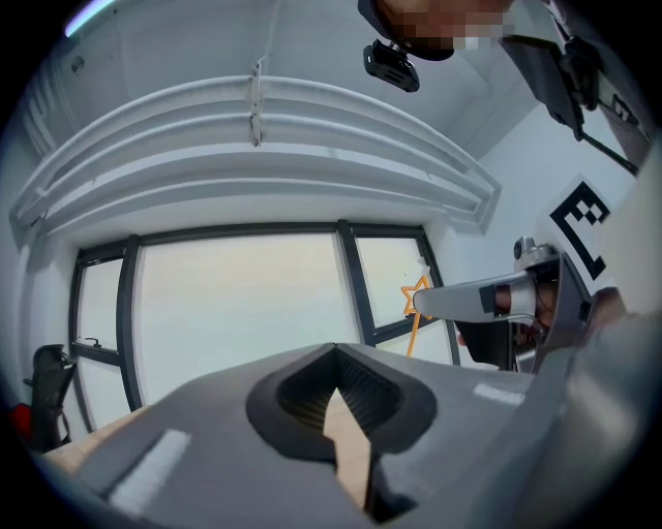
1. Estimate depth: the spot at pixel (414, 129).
Approx. 66.0 centimeters
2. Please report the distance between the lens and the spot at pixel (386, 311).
Approx. 107.7 centimeters
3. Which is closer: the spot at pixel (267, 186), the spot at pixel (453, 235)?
The spot at pixel (267, 186)
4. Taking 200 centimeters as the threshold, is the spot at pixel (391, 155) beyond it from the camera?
No
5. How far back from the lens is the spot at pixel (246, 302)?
Approx. 85.6 centimeters
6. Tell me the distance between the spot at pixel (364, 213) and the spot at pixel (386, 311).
Approx. 74.2 centimeters
